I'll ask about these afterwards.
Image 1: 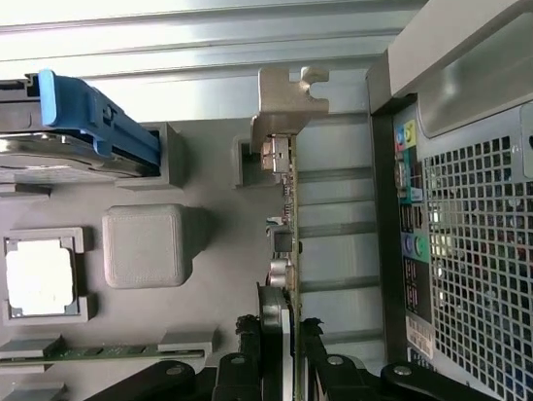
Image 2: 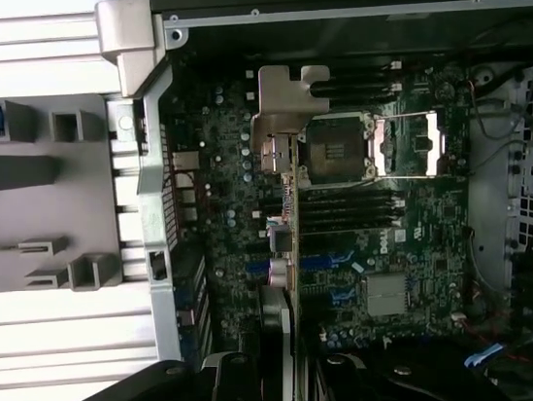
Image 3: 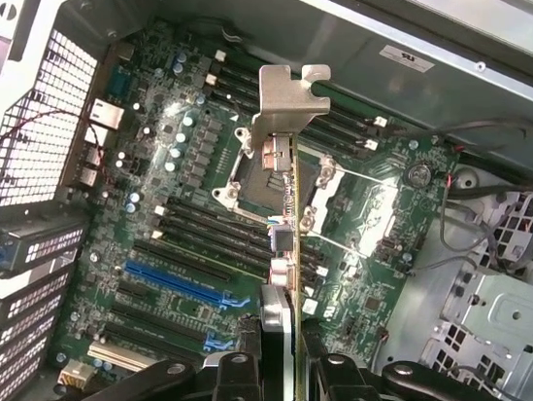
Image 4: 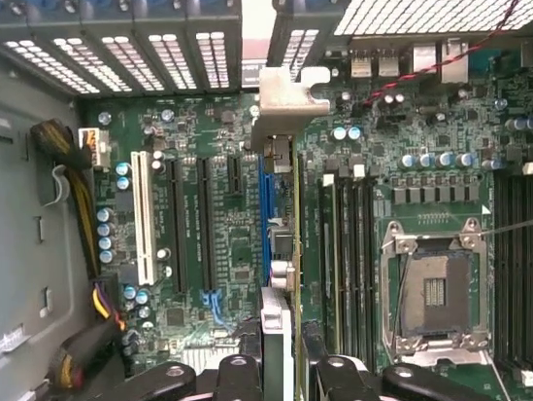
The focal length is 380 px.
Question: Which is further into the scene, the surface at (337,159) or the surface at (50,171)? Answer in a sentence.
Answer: Comparing the surface at (50,171) and the surface at (337,159), the more distant object is the surface at (337,159).

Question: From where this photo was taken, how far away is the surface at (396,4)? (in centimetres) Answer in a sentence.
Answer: Seen from the camera, the surface at (396,4) lies at a depth of 19.3 centimetres.

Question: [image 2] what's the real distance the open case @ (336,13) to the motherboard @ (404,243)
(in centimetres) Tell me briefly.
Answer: The open case @ (336,13) and the motherboard @ (404,243) are 26.1 centimetres apart.

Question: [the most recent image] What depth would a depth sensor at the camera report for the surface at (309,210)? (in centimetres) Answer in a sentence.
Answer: From the lens, the surface at (309,210) is about 26.3 centimetres away.

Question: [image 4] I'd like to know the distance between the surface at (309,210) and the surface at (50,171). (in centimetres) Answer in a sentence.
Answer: The surface at (309,210) and the surface at (50,171) are 16.1 centimetres apart.

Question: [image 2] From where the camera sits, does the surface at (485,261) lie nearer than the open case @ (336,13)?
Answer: No

